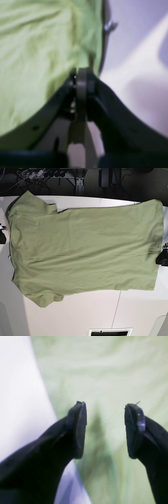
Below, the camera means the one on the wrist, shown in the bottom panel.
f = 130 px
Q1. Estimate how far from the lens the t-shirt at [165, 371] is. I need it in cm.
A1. 21.1

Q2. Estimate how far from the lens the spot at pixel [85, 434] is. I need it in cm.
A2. 19.7

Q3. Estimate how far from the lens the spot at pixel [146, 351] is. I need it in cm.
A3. 21.4

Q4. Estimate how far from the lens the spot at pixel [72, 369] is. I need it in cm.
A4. 20.8

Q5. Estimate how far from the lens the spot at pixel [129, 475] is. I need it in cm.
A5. 19.0

